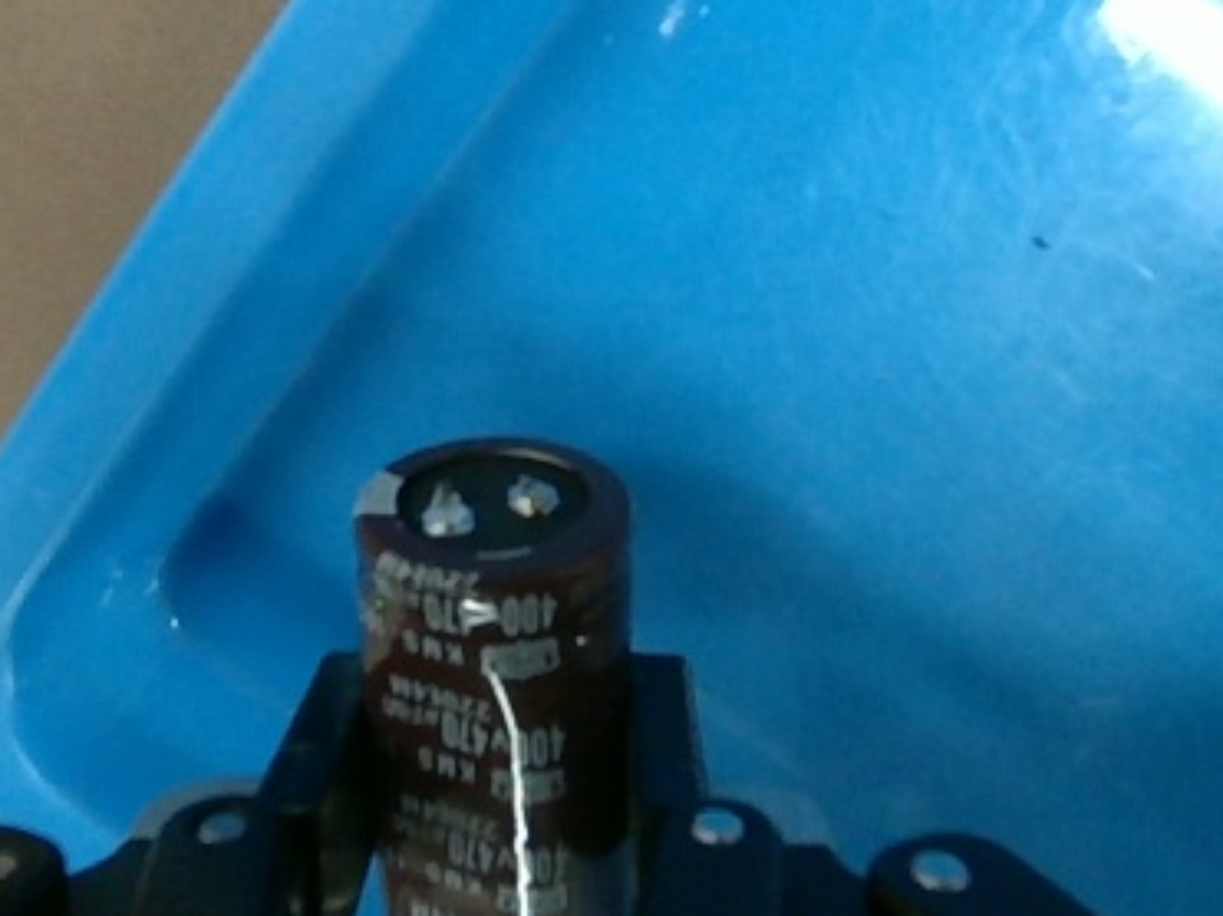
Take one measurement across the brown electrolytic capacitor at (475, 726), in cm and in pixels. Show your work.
Real span: about 2.8 cm
Edges: (374, 726), (627, 726)
Span in the image = 627 - 374 = 253 px
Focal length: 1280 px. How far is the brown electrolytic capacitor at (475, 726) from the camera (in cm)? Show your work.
Distance = focal length * real span / span in the image = 1280 * 2.8 / 253 = 14.2 cm
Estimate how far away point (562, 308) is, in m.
0.174
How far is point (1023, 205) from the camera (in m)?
0.164
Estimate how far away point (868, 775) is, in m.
0.190
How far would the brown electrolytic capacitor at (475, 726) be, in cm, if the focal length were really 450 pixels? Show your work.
Distance = focal length * real span / span in the image = 450 * 2.8 / 253 = 5.0 cm
